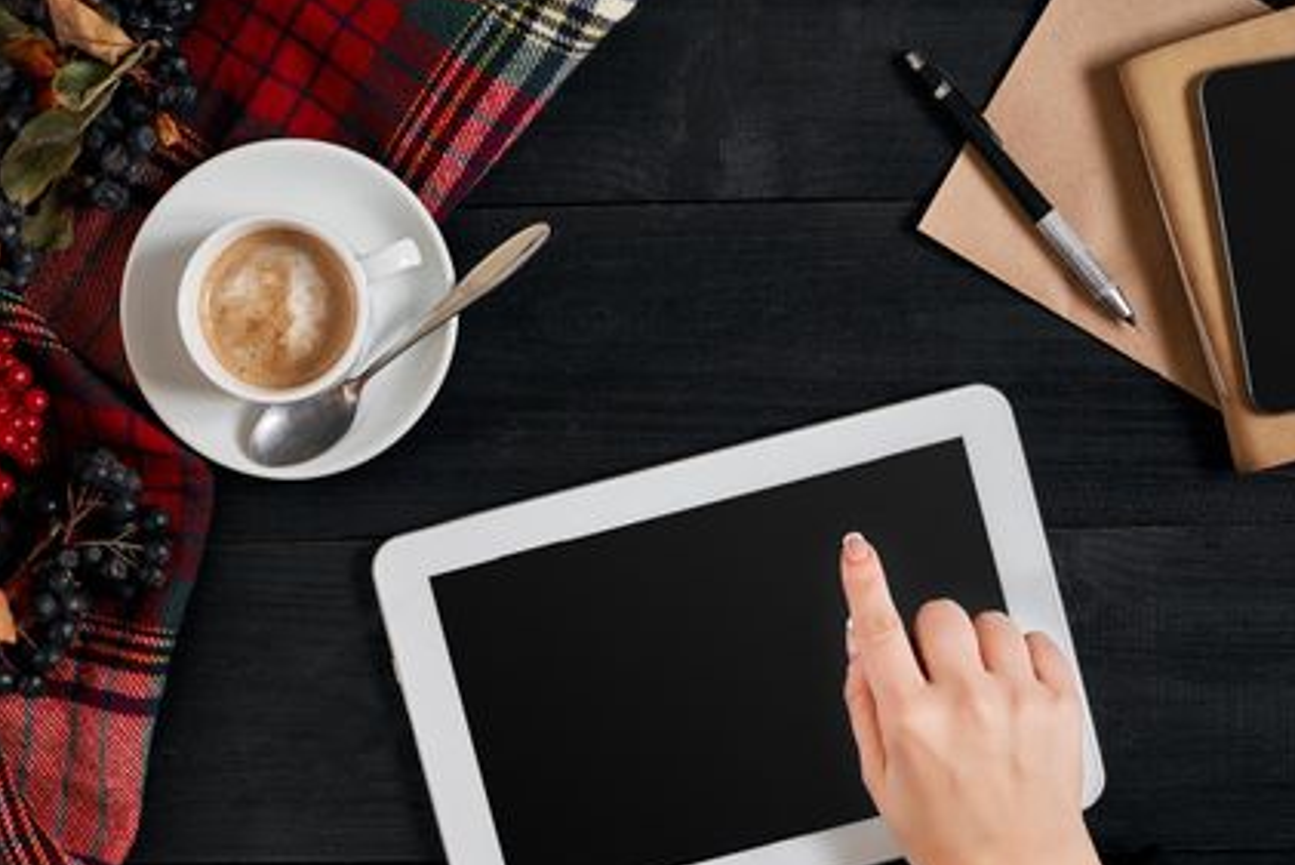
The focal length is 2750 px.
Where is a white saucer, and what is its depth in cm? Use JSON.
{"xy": [306, 198], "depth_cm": 105.0}
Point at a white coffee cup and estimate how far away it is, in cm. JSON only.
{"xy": [342, 257], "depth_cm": 102.9}
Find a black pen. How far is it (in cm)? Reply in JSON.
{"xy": [1022, 192], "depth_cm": 106.8}
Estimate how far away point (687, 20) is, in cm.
107.7
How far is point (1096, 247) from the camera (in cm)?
107.6
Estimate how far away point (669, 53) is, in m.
1.078
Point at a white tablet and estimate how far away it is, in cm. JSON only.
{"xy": [690, 666], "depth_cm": 108.5}
